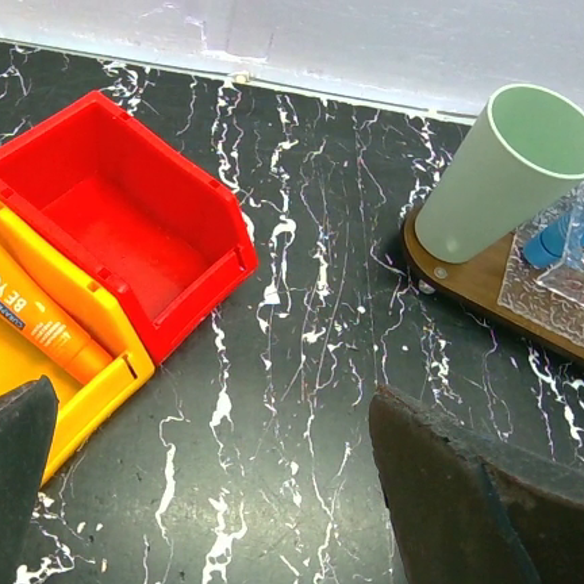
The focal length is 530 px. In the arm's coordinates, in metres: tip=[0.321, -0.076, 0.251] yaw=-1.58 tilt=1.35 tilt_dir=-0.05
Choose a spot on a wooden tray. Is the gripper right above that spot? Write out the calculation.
Wooden tray: at (473, 283)
Where the gripper would land: (149, 513)
Offset right in the picture ≈ 0.265 m
Offset up in the picture ≈ 0.192 m
Picture right, in the arm's axes = (cos(yaw), sin(yaw)) = (cos(-1.58), sin(-1.58)) = (-0.009, -1.000)
Picture up, in the arm's axes = (-sin(yaw), cos(yaw)) = (1.000, -0.009)
Move = offset right * picture right + offset up * picture up = 0.265 * (-0.009, -1.000) + 0.192 * (1.000, -0.009) = (0.190, -0.267) m
New position = tip + move = (0.321, -0.076) + (0.190, -0.267) = (0.511, -0.343) m
Distance to move = sqrt(0.190^2 + (-0.267)^2) = 0.328 m
Lined up (within 0.02 m)? 0.328 >= 0.02, so no
